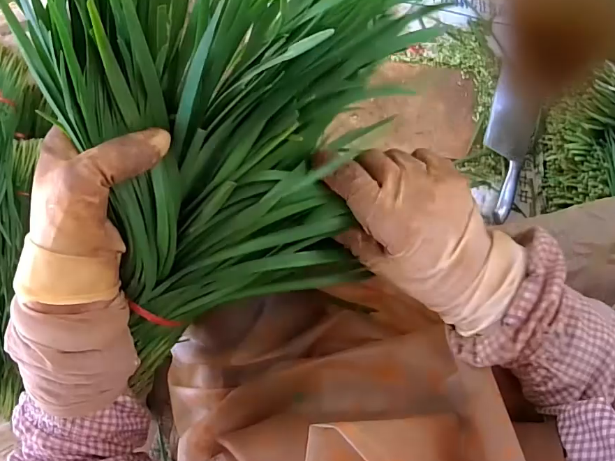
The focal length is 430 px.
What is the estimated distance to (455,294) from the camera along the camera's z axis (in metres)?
0.258

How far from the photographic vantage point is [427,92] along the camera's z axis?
2.380 feet

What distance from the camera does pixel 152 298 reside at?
0.896ft

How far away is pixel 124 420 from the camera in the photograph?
0.273m

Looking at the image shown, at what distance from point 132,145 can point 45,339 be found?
0.123 metres

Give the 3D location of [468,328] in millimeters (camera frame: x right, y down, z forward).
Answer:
(108, 65, 266)

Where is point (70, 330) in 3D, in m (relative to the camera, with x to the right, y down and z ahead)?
(-0.135, 0.060, 0.216)

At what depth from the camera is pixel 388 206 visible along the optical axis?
0.247 metres

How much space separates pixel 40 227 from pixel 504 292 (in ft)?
0.910

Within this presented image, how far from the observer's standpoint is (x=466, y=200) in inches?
10.28

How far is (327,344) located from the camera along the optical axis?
34.4cm

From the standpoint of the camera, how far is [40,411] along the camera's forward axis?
240 millimetres

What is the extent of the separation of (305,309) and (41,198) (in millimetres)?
230

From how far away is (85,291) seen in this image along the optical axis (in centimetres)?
22.5

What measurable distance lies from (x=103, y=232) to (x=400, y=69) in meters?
0.654

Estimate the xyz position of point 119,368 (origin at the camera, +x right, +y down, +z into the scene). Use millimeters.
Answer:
(-121, 93, 253)

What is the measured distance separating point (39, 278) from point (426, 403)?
11.07 inches

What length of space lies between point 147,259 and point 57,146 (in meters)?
0.089
